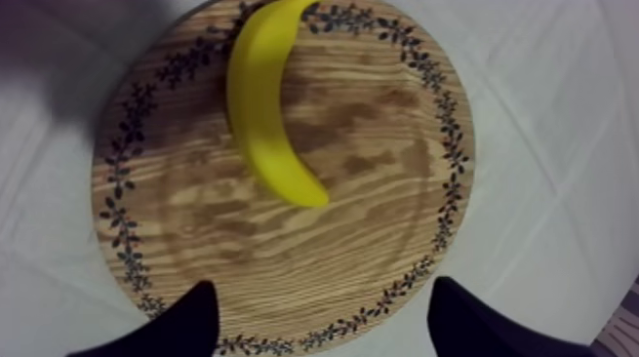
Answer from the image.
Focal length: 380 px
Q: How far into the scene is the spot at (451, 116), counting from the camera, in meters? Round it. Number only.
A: 0.28
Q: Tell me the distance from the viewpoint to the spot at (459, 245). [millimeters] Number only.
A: 340
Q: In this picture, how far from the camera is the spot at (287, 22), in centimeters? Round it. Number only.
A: 20
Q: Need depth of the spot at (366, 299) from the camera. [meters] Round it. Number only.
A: 0.32
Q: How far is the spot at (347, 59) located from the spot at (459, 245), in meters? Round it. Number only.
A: 0.21
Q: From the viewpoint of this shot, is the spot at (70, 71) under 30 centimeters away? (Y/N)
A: Y
